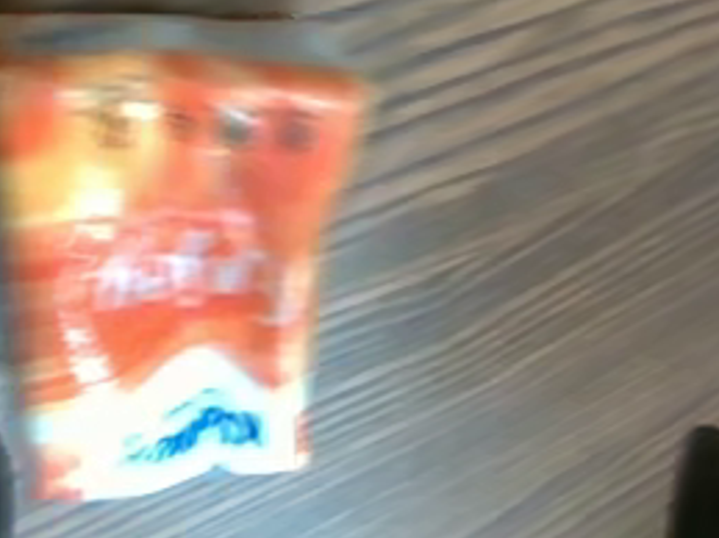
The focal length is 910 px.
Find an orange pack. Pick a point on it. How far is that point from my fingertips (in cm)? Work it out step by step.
Where the fingertips would meet: at (314, 476), depth ≈ 9.5 cm
Orange pack: at (167, 123), depth ≈ 11.7 cm
Forward = object depth − fingertip depth = 11.7 − 9.5 = 2.2 cm
Right of the fingertips ≈ -1.9 cm
Down from the fingertips ≈ -3.8 cm
Distance = √(forward² + right² + down²) = √(2.2² + (-1.9)² + (-3.8)²) = 4.8 cm
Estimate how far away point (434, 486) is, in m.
0.227
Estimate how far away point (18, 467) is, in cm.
17.2
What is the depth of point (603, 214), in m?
0.203
